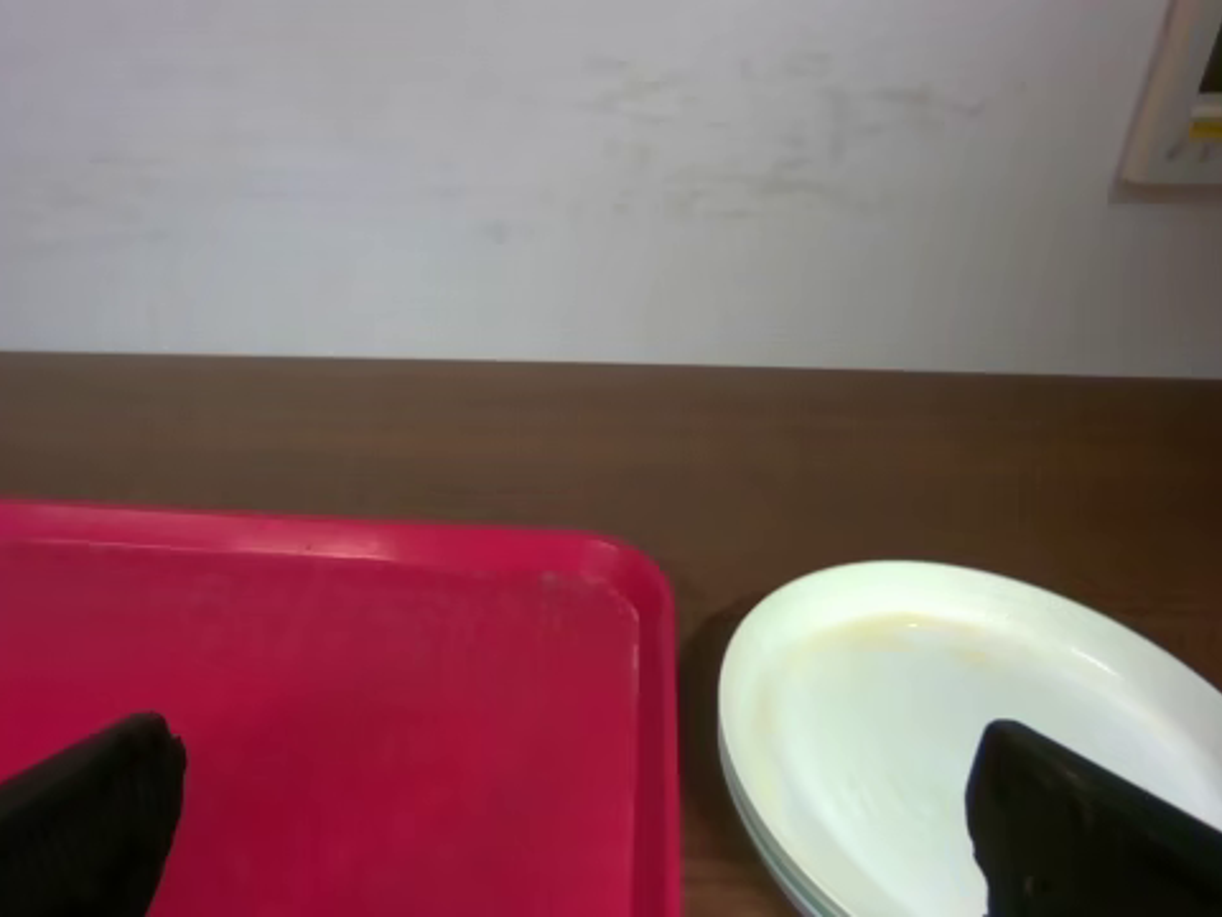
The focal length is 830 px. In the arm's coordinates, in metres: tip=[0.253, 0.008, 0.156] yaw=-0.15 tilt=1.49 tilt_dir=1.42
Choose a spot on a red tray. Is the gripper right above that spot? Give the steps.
Red tray: at (406, 676)
Going straight down, the gripper lands: below the picture
Offset right in the picture ≈ -0.071 m
Offset up in the picture ≈ 0.187 m
Picture right, in the arm's axes = (cos(yaw), sin(yaw)) = (cos(-0.15), sin(-0.15)) = (0.989, -0.149)
Picture up, in the arm's axes = (-sin(yaw), cos(yaw)) = (0.149, 0.989)
Move = offset right · picture right + offset up · picture up = -0.071 · (0.989, -0.149) + 0.187 · (0.149, 0.989) = (-0.042, 0.196) m
Target = tip + move = (0.253, 0.008) + (-0.042, 0.196) = (0.211, 0.204) m
Distance to move = √((-0.042)² + 0.196²) = 0.200 m
Lined up (within 0.02 m)? 0.200 ≥ 0.02, so no
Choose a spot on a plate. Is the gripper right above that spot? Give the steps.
Plate: at (897, 650)
Going straight down, the gripper lands: below the picture
Offset right in the picture ≈ 0.132 m
Offset up in the picture ≈ 0.193 m
Picture right, in the arm's axes = (cos(yaw), sin(yaw)) = (cos(-0.15), sin(-0.15)) = (0.989, -0.149)
Picture up, in the arm's axes = (-sin(yaw), cos(yaw)) = (0.149, 0.989)
Move = offset right · picture right + offset up · picture up = 0.132 · (0.989, -0.149) + 0.193 · (0.149, 0.989) = (0.159, 0.171) m
Target = tip + move = (0.253, 0.008) + (0.159, 0.171) = (0.412, 0.179) m
Distance to move = √(0.159² + 0.171²) = 0.233 m
Lined up (within 0.02 m)? 0.233 ≥ 0.02, so no
